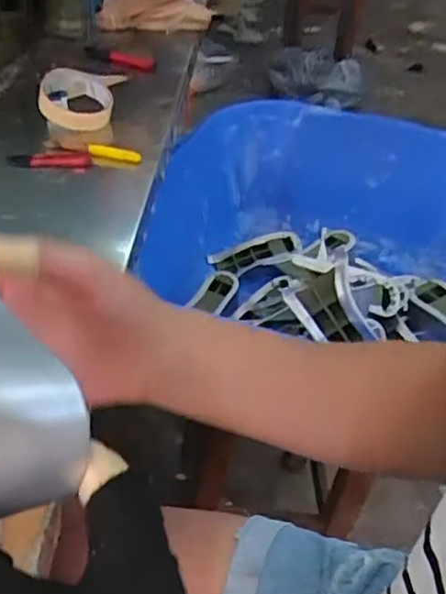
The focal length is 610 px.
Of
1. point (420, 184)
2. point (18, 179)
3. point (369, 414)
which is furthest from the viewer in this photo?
point (420, 184)

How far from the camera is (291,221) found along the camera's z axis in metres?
1.149

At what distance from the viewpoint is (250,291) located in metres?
0.943

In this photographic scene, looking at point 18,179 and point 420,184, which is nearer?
point 18,179

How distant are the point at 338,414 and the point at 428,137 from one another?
838 mm

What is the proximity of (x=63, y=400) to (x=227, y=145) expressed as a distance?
95.1 cm

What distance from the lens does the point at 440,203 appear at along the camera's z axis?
1088mm

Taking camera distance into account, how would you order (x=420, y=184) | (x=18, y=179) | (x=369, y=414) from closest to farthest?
(x=369, y=414)
(x=18, y=179)
(x=420, y=184)

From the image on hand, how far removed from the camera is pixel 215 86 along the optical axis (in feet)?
6.803

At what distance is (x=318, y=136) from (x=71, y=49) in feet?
1.351

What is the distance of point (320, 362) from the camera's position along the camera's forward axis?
0.358 metres

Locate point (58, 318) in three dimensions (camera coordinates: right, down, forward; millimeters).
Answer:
(-81, 11, 294)

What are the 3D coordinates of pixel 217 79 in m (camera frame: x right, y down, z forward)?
(-0.043, -0.618, 2.053)

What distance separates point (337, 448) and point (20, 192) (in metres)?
0.475

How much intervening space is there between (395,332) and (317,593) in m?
0.467

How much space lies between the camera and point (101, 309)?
30.3cm

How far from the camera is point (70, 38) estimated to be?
997 mm

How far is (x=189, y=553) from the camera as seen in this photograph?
0.487 metres

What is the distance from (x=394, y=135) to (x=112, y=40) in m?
0.463

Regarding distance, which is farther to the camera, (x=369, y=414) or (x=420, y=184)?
(x=420, y=184)

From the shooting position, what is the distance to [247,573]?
46.3 centimetres

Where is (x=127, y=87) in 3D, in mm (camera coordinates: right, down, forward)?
(-141, -274, 911)
